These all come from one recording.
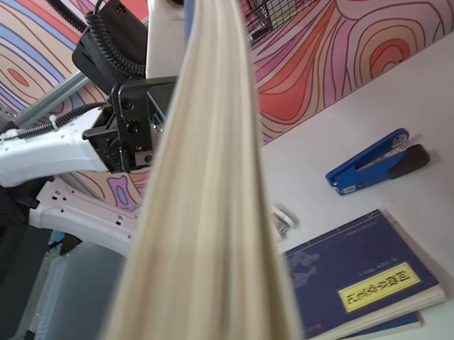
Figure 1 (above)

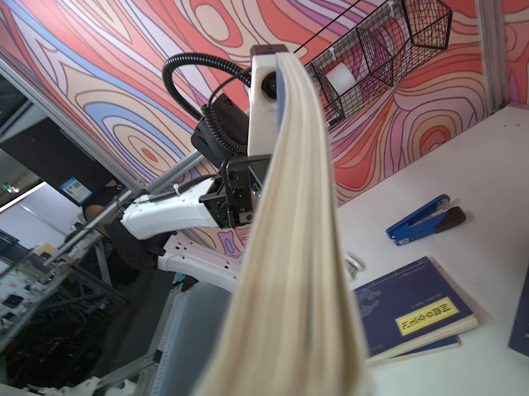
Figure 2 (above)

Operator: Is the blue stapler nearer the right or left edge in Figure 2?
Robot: right
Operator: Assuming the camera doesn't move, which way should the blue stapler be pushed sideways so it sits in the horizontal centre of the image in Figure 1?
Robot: left
